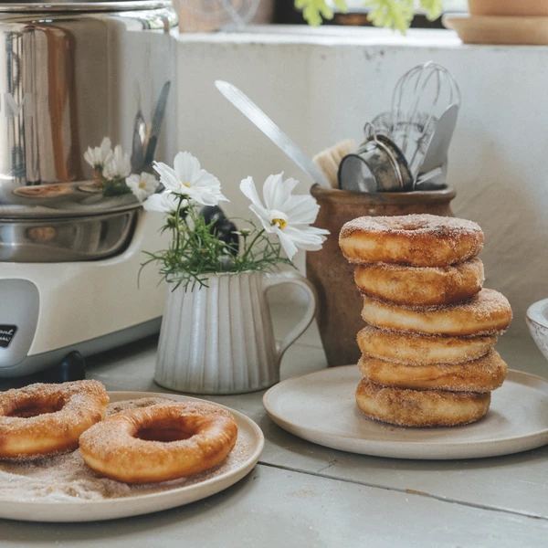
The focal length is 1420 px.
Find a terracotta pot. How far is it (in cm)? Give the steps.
Position in the image: (342, 272)
Edges: (328, 363), (386, 192)
Apparent size = sqrt((386 - 328)^2 + (363 - 192)^2) = 181 px
Physical size: about 14.4 cm
Depth = focal length * physical size / apparent size = 1420 * 14.4 / 181 = 113.0 cm
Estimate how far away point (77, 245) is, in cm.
110.9
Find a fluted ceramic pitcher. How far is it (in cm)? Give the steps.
Position in the image: (226, 333)
Edges: (154, 375), (311, 288)
Apparent size = sqrt((311 - 154)^2 + (375 - 288)^2) = 179 px
Physical size: about 13.8 cm
Depth = focal length * physical size / apparent size = 1420 * 13.8 / 179 = 109.5 cm
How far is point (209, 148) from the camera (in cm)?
136.9
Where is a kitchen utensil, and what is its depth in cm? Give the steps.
Position in the image: (420, 109)
Edges: (411, 173), (435, 63)
Apparent size = sqrt((435 - 411)^2 + (173 - 63)^2) = 113 px
Physical size: about 10.1 cm
Depth = focal length * physical size / apparent size = 1420 * 10.1 / 113 = 126.9 cm
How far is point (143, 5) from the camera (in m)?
1.091
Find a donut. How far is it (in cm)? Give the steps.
Position in the image: (160, 442)
Edges: (81, 453), (237, 429)
Apparent size = sqrt((237 - 81)^2 + (453 - 429)^2) = 158 px
Physical size: about 10.1 cm
Depth = focal length * physical size / apparent size = 1420 * 10.1 / 158 = 90.8 cm
